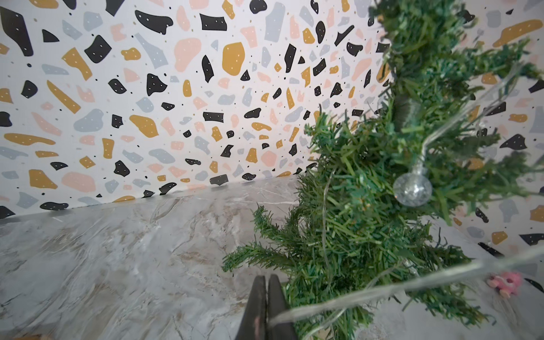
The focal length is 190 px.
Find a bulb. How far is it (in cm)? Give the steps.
Pixel: (412, 187)
Edge pixels: (412, 172), (412, 206)
Apparent size = 206 - 172 = 34 px
Real size ~ 1.7 cm
Distance from the camera = focal length * real size / apparent size = 190 * 1.7 / 34 = 9.5 cm
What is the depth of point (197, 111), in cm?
47.5
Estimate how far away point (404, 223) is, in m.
0.127
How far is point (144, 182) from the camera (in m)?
0.521
